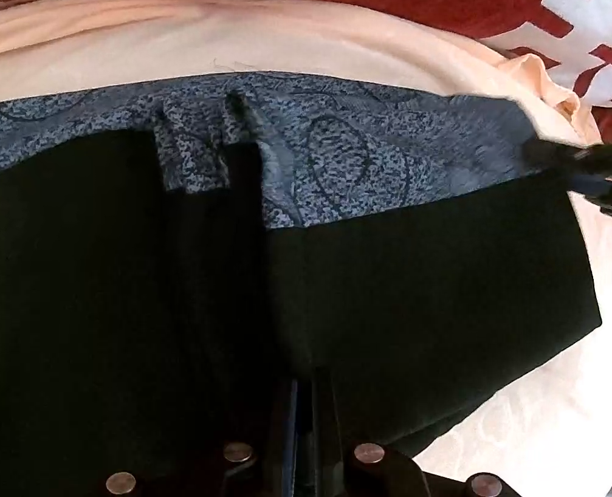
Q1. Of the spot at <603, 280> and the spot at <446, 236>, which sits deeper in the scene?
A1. That would be the spot at <603, 280>.

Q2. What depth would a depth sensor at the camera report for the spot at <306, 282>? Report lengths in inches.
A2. 5.8 in.

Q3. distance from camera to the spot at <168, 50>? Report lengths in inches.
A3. About 6.4 in.

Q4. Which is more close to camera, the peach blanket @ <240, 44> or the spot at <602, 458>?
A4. The peach blanket @ <240, 44> is the nearer one.

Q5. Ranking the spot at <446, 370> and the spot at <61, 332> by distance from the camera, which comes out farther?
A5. The spot at <446, 370>, I'd say.

